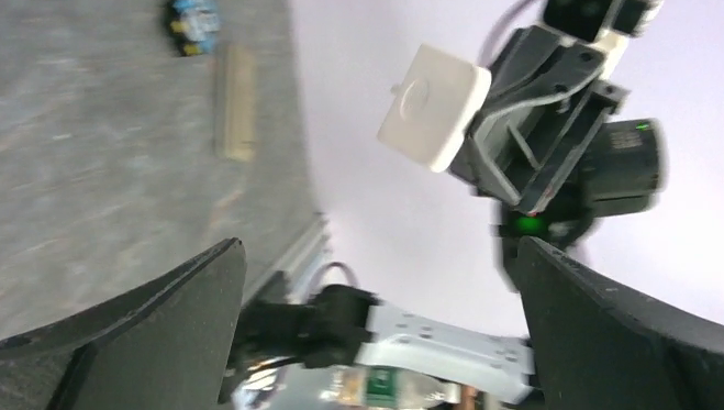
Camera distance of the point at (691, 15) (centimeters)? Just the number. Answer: 63.8
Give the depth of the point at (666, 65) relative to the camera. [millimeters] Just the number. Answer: 665
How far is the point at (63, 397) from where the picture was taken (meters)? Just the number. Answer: 0.067
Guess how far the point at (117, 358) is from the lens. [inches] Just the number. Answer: 3.1
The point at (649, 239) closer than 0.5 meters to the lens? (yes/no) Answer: no
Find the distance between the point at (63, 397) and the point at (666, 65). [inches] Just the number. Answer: 31.8
